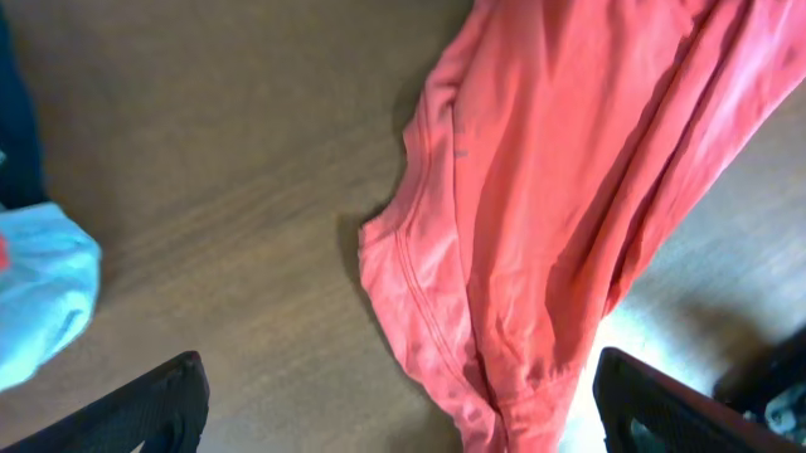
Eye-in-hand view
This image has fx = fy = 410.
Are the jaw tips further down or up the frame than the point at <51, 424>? up
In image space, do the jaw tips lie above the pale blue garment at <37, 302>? no
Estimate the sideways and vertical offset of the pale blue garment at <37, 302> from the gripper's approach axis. 20.1 centimetres left, 6.3 centimetres down
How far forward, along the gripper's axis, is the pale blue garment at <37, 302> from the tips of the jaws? 11.0 centimetres
